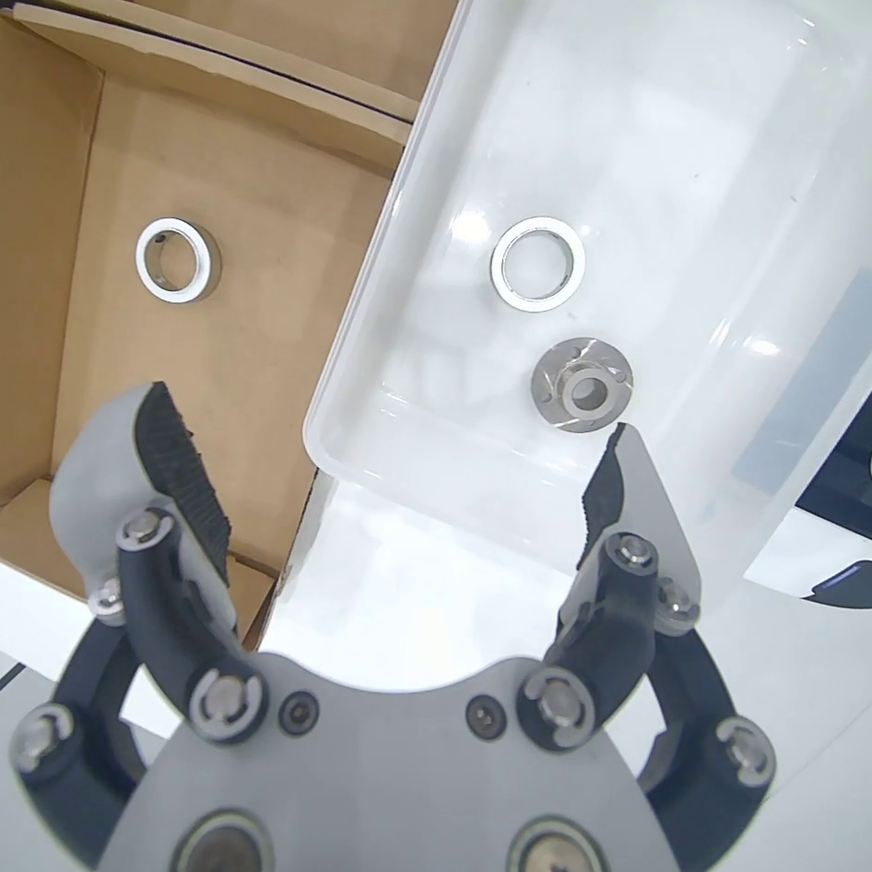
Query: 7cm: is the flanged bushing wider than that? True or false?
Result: false
